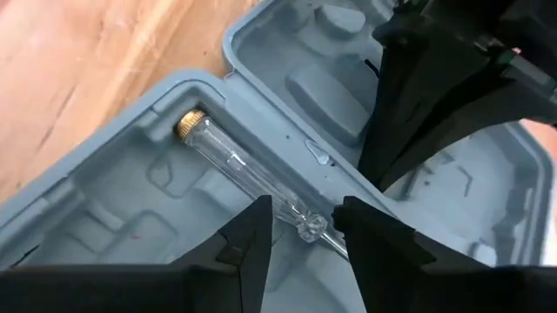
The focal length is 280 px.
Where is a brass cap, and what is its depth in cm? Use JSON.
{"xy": [194, 116], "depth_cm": 11.1}
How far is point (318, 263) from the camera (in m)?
0.125
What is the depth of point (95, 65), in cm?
11.2
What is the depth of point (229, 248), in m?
0.065
